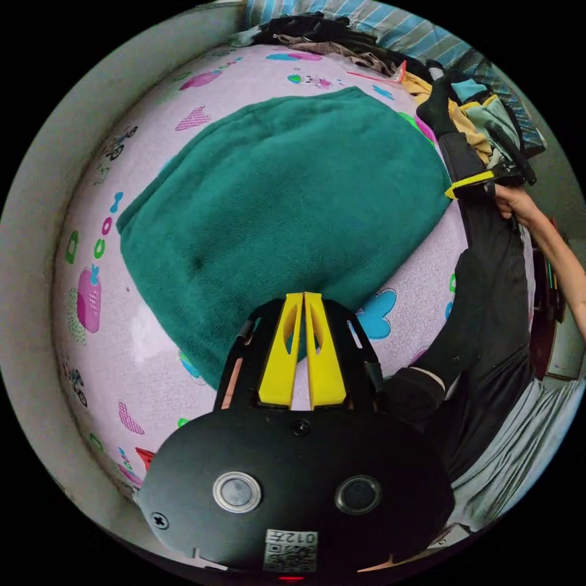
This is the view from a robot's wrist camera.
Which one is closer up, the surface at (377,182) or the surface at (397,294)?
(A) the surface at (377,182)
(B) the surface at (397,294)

(A)

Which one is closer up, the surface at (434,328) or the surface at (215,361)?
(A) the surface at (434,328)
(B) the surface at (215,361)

(B)

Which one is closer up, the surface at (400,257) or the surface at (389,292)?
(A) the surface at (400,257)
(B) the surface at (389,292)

(A)

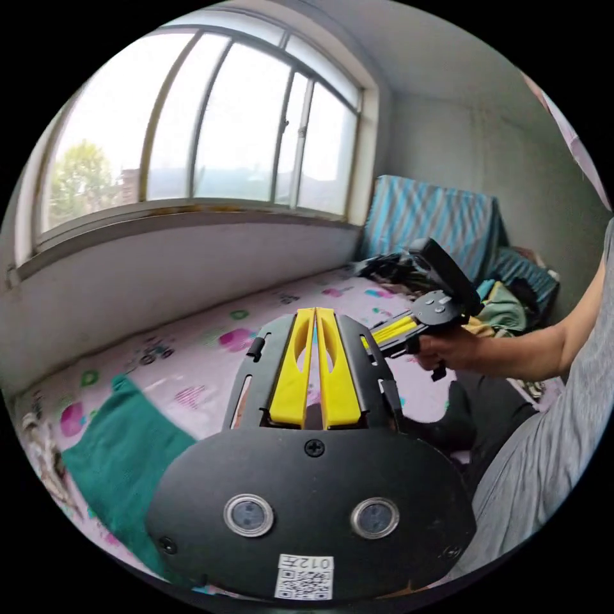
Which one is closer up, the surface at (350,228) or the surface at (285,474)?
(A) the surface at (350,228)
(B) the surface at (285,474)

(B)

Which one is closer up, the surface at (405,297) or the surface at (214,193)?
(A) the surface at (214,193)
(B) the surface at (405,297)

(A)

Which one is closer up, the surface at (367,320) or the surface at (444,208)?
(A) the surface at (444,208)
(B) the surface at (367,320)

(B)

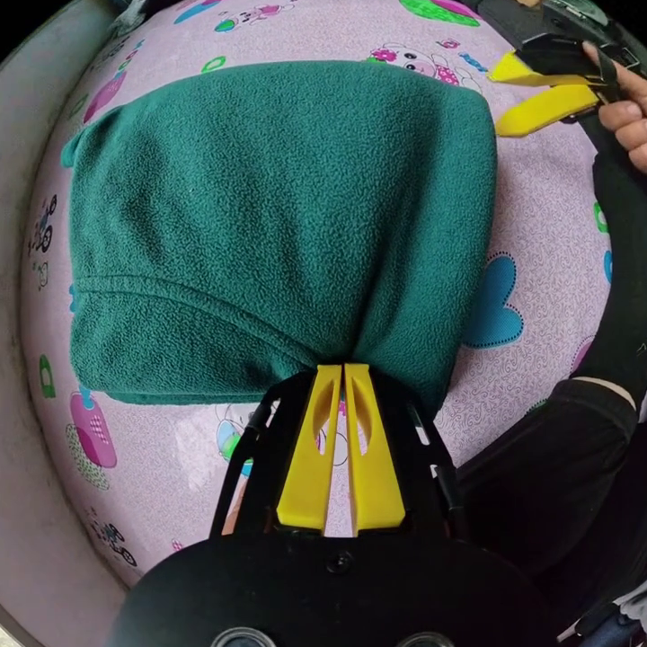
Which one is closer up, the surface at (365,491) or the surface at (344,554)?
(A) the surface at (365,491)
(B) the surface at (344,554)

(B)

